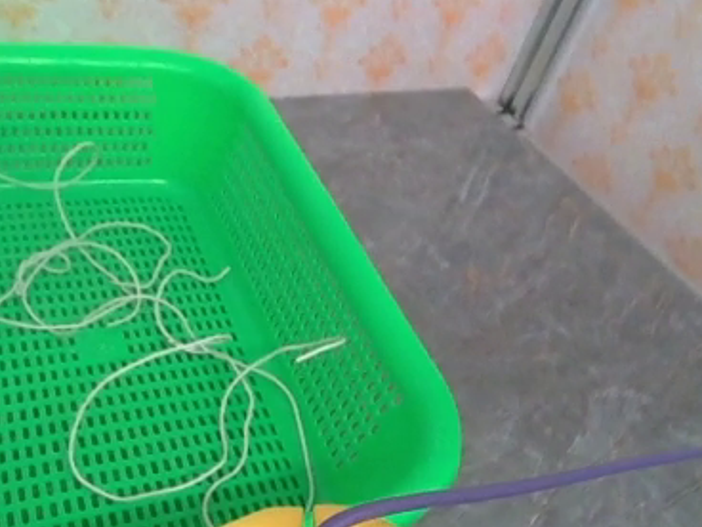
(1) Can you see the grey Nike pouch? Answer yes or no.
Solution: No
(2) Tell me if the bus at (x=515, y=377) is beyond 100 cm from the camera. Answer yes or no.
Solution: I can't tell, because I don't see any bus.
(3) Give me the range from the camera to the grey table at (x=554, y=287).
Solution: 61.9 cm
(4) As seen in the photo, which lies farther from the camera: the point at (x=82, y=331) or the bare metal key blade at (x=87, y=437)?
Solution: The camera can't see the bare metal key blade from here.
